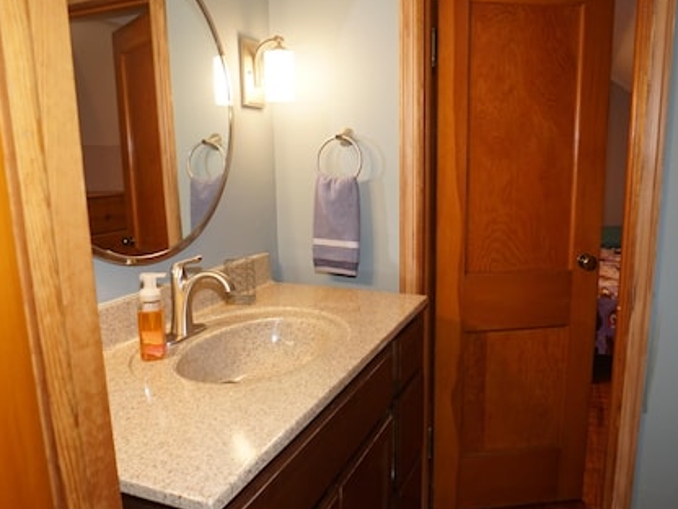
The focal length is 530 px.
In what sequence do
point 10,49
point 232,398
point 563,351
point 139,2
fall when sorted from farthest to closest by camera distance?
point 563,351 → point 139,2 → point 232,398 → point 10,49

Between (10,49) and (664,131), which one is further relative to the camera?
(664,131)

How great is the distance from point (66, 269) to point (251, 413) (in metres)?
0.51

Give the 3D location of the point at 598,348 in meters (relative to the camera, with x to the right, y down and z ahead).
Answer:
(1.53, 0.55, 3.05)

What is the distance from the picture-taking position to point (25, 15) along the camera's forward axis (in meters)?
0.46

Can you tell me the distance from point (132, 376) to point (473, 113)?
1.36 meters

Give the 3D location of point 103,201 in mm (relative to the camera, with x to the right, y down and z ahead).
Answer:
(-564, -126, 1313)

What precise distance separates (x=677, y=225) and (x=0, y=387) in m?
1.65

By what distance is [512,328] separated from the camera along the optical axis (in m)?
1.95

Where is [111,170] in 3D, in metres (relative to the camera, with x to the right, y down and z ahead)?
(-0.55, -0.20, 1.34)

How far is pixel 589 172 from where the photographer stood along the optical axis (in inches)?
72.7

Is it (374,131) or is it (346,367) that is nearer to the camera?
(346,367)

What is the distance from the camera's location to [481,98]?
1829 mm

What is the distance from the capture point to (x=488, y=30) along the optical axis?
1.80m

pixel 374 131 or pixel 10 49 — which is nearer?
pixel 10 49

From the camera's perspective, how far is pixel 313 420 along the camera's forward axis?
1.01 metres

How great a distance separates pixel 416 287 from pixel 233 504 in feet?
3.85

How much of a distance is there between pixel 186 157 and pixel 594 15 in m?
1.43

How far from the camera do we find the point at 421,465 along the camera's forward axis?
1.85m

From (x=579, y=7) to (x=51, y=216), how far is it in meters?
1.88

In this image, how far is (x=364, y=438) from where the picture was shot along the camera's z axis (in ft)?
4.14

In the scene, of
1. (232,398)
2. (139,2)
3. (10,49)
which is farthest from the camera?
(139,2)

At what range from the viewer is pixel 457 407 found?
2.00 meters
